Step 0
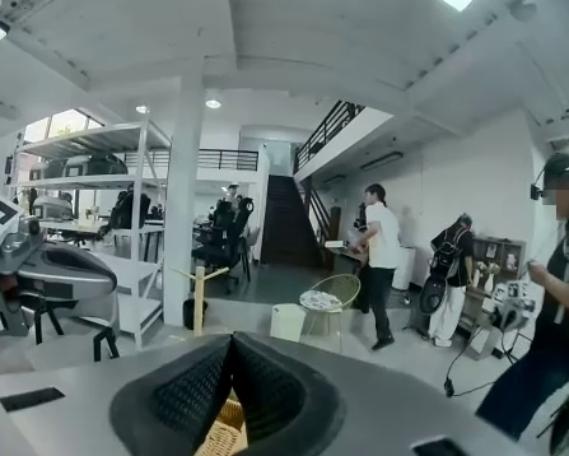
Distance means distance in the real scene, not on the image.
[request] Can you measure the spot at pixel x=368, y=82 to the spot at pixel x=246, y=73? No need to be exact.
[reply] 1.3 metres.
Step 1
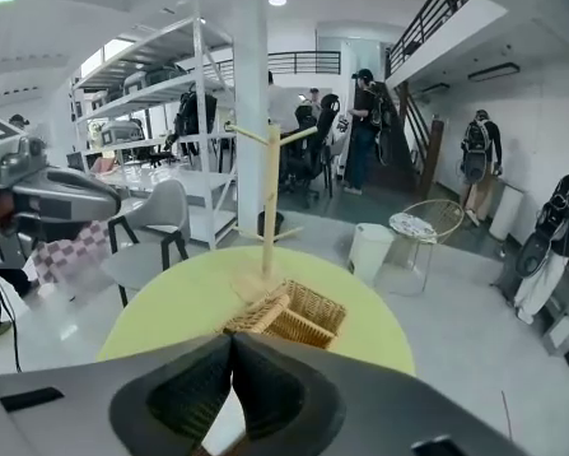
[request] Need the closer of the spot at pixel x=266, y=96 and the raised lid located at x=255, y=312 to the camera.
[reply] The raised lid located at x=255, y=312.
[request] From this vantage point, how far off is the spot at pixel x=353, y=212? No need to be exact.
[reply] 2.2 metres.
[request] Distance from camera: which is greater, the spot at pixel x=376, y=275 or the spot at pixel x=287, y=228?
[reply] The spot at pixel x=287, y=228.
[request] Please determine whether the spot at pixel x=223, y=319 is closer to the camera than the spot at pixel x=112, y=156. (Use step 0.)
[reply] No.
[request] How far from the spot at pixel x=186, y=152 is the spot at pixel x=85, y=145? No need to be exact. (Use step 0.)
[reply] 1.1 metres.
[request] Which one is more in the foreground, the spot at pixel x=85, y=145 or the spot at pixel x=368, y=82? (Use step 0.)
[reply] The spot at pixel x=85, y=145.
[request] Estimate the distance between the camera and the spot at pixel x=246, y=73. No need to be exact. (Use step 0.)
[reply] 1.7 metres.
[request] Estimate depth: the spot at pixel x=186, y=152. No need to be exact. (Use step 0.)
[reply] 1.6 metres.
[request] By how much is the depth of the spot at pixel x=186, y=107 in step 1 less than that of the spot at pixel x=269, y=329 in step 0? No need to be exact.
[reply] 0.9 metres.
